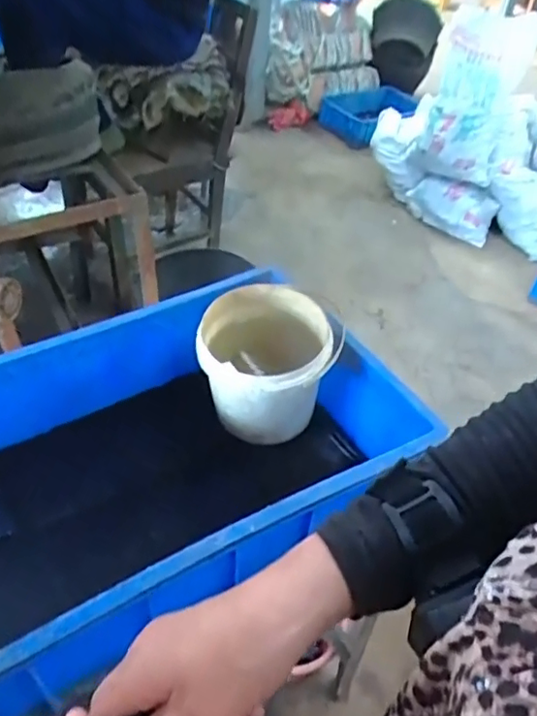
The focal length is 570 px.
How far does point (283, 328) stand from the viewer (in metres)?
0.724

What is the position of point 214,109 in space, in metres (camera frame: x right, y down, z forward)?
(-0.153, -0.707, 1.624)

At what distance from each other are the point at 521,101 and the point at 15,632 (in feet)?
8.896

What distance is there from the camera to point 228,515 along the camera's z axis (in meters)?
0.651

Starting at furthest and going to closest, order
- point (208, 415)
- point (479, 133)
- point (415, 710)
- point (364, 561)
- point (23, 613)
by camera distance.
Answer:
1. point (479, 133)
2. point (208, 415)
3. point (23, 613)
4. point (364, 561)
5. point (415, 710)

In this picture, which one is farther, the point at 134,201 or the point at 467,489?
the point at 134,201

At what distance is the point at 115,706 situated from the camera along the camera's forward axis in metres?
0.287

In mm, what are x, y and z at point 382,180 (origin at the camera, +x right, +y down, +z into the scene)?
(512, -795, 2567)

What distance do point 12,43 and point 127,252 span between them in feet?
1.958

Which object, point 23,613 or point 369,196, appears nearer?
point 23,613

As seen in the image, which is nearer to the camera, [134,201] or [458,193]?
[134,201]

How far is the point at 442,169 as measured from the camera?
7.610 ft

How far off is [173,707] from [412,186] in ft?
8.026

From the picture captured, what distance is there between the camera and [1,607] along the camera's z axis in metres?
0.581

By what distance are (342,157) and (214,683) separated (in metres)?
2.727

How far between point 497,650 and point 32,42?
1544 mm

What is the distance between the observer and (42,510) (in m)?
0.638

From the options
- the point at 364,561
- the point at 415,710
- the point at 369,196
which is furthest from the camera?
the point at 369,196

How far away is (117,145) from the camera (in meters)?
1.721

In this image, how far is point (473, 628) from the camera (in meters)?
0.211

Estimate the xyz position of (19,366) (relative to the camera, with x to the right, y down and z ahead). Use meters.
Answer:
(-0.282, 0.009, 0.648)

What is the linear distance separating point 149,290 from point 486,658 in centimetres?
119.8

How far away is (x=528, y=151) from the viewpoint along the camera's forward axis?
2.502 m
